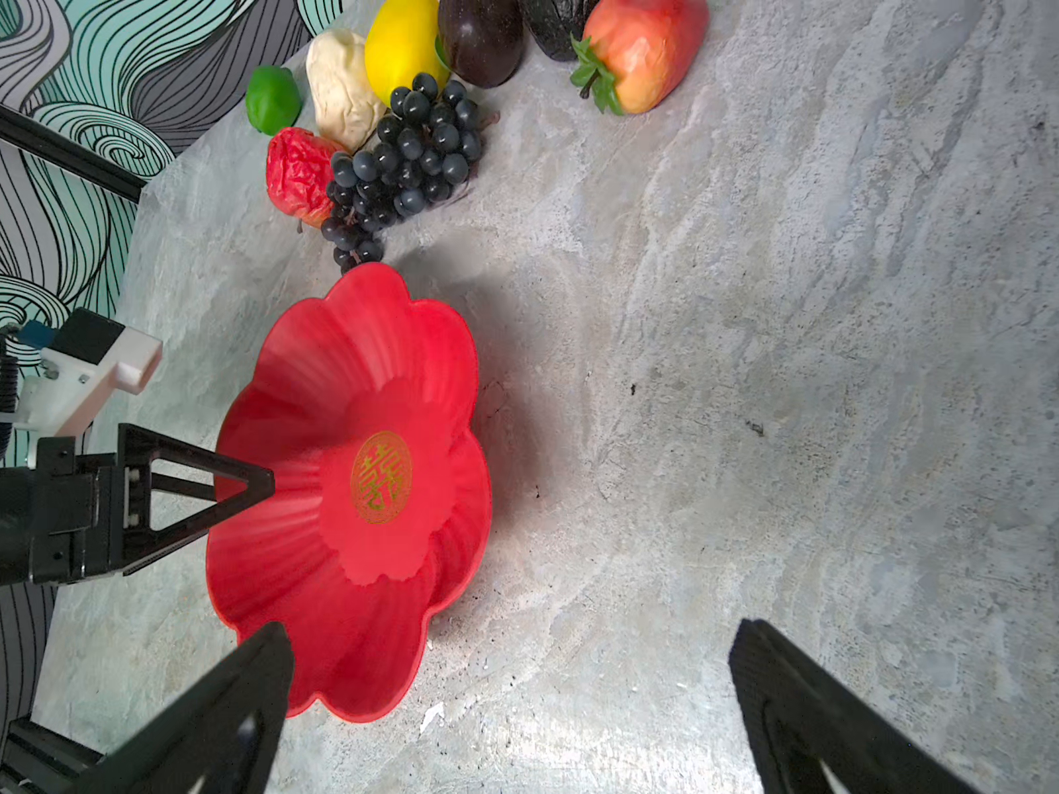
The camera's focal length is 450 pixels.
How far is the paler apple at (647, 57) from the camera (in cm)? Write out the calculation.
Actual span ≈ 6.3 cm
Edges: (580, 57), (695, 57)
Apparent span = 695 - 580 = 115 px
Distance = focal length × actual span / apparent span = 450 × 6.3 / 115 = 24.7 cm
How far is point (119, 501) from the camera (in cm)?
21.8
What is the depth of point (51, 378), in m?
0.250
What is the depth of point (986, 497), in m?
0.163
